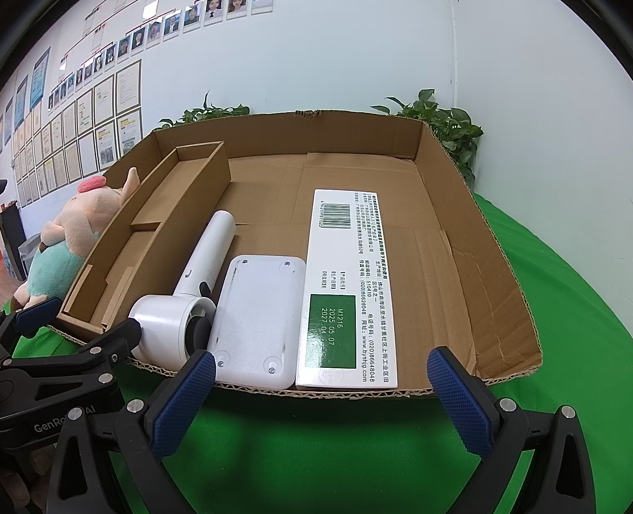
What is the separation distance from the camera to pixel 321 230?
0.654 feet

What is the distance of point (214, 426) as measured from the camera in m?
0.130

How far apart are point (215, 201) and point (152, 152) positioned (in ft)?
0.677

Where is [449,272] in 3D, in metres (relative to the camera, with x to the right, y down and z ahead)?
(0.124, 0.013, 0.215)

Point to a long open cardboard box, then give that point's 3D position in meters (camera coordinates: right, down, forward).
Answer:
(154, 220), at (-0.162, -0.039, 0.217)

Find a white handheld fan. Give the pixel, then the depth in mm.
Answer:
(187, 295), 162 mm

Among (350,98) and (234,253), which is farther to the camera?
(350,98)

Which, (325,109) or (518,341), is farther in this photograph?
(325,109)

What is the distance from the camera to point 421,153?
1.069 ft

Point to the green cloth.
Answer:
(589, 320)

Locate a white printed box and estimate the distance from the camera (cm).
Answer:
(349, 287), 16.5 cm

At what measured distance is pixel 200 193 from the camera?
241 millimetres

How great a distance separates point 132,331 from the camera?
120 millimetres

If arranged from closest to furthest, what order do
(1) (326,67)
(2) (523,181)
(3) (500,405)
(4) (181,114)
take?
(3) (500,405) < (2) (523,181) < (1) (326,67) < (4) (181,114)

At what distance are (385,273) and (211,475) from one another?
0.584 ft

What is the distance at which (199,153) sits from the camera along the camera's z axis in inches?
11.32

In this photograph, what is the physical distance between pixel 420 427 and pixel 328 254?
0.139 metres

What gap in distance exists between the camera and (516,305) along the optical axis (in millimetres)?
128

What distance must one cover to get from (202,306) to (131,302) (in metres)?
0.056

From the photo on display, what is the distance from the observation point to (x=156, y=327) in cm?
13.0

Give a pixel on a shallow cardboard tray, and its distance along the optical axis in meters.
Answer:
(477,278), 0.181 meters

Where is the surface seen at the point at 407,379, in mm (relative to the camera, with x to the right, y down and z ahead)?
(64, 85, 155)
